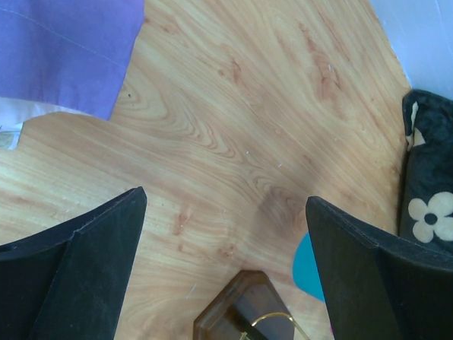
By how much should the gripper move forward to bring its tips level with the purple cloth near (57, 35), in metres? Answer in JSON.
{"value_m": 0.108}
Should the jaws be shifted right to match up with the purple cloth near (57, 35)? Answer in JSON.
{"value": false}
